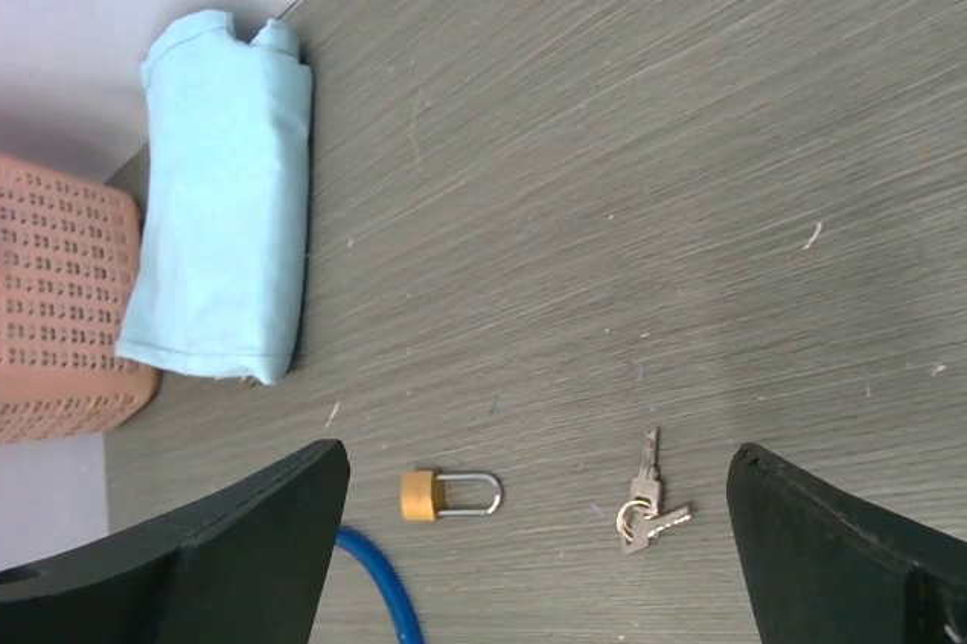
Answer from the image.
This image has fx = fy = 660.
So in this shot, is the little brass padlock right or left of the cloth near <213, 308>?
right
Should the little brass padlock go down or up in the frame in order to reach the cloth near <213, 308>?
up
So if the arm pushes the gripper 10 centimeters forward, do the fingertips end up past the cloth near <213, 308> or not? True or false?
false
